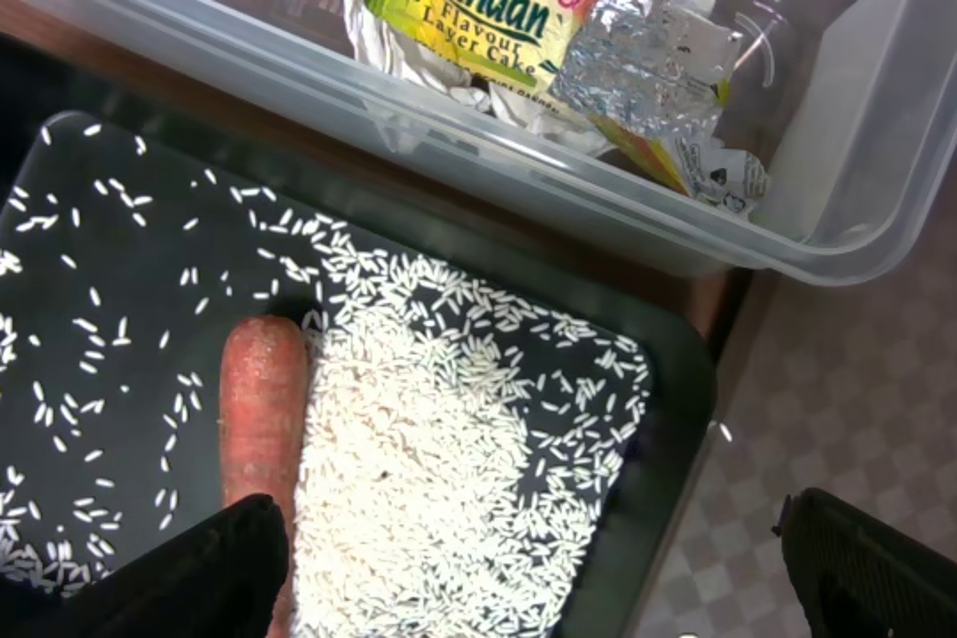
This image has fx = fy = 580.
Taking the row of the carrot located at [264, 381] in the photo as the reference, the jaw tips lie below it.
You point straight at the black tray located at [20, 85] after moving 18 cm to the left and 6 cm up.
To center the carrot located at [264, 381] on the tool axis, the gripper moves 9 cm to the left and 3 cm down.
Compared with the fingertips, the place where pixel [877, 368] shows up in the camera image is higher.
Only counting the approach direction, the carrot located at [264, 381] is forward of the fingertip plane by 9 cm.
